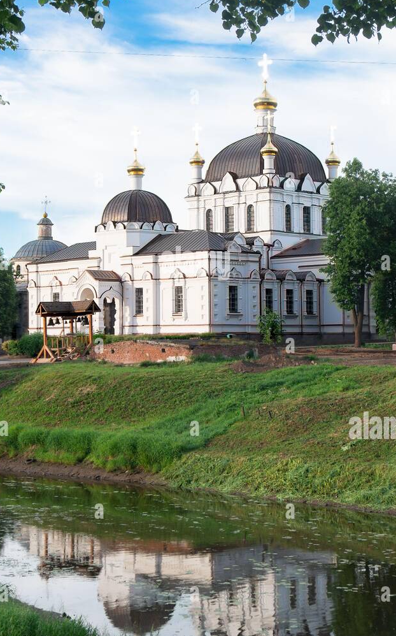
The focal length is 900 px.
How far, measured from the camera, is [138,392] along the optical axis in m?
26.3

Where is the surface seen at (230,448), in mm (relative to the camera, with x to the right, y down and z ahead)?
(728, 2901, 20074)

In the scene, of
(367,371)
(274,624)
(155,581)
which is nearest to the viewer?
(274,624)

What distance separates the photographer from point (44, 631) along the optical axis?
325 inches

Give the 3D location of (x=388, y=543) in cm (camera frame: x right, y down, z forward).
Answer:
(282, 334, 1343)

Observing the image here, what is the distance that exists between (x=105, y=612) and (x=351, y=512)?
21.6ft

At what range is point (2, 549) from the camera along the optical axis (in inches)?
546

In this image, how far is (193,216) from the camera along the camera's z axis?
60.6 meters

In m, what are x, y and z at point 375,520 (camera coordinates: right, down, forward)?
(2.97, 3.37, 15.12)

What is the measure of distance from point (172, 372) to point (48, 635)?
63.4 ft

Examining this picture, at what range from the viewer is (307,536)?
14.1 metres

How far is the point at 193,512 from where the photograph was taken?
16557 millimetres

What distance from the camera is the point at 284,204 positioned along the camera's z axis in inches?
2249

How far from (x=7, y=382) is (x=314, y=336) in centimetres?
2442

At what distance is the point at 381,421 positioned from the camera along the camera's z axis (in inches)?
742

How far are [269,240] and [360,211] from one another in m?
16.0

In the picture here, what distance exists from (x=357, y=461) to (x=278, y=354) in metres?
13.8

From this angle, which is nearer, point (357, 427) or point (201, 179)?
point (357, 427)

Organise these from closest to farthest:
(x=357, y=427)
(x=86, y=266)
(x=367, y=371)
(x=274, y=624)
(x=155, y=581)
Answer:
(x=274, y=624) → (x=155, y=581) → (x=357, y=427) → (x=367, y=371) → (x=86, y=266)

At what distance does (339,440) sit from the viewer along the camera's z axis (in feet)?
60.5

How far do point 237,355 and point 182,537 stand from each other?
58.2ft

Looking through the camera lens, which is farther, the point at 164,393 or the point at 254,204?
the point at 254,204

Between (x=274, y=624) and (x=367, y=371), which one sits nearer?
(x=274, y=624)
